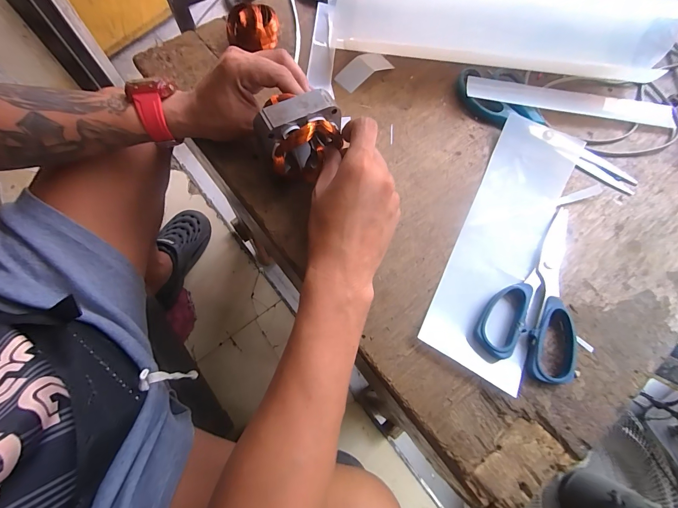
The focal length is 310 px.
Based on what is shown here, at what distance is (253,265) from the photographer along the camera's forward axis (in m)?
0.824

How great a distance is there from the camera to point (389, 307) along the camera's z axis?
0.970 feet

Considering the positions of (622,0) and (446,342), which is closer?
(446,342)

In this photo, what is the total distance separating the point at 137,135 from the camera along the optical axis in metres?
0.329

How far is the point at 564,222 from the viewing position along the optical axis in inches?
13.07

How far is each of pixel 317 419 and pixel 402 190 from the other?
240 mm

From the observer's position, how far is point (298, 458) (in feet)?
0.669

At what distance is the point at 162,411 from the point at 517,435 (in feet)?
1.253

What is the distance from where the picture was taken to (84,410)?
11.90 inches

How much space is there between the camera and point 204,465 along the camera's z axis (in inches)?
12.76

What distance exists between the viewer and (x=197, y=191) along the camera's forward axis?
91.4cm

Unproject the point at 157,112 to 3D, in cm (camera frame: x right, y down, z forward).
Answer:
(-18.4, -14.3, 31.7)

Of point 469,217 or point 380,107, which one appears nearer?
point 469,217

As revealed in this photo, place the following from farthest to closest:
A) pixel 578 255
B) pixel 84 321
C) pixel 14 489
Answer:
pixel 84 321 > pixel 578 255 > pixel 14 489

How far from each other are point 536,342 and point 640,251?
16.8 cm

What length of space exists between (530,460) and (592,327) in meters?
0.134

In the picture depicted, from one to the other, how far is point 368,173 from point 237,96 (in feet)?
0.541

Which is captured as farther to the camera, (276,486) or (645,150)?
(645,150)

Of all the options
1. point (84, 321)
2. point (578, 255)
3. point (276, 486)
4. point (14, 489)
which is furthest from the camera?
point (84, 321)

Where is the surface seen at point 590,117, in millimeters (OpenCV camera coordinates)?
(305, -166, 380)

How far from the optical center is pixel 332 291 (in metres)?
0.237

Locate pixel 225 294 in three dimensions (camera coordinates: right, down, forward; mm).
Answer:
(-287, 101, 791)

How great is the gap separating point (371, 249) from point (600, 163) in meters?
0.311
